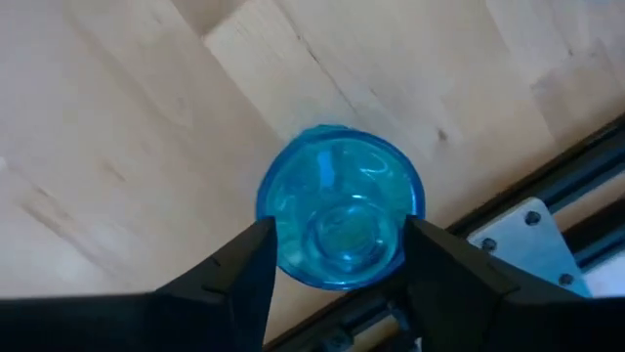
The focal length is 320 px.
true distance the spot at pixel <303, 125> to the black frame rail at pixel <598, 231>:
203 millimeters.
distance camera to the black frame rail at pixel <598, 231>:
204 millimeters.
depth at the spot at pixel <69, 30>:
177 millimeters.
